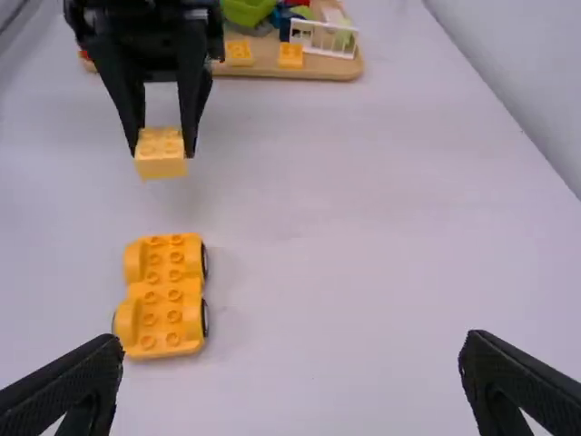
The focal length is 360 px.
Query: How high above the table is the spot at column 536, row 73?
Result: 41 millimetres
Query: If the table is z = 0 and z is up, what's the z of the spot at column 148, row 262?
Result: 23 millimetres
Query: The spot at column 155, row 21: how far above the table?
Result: 152 millimetres
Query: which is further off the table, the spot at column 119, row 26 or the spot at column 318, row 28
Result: The spot at column 119, row 26
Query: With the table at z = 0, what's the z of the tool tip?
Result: 165 millimetres
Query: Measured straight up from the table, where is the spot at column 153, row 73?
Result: 105 millimetres
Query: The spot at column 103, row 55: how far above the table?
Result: 137 millimetres
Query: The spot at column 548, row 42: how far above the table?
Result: 75 millimetres
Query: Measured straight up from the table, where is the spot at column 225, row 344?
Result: 0 millimetres
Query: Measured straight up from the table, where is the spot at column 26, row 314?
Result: 0 millimetres
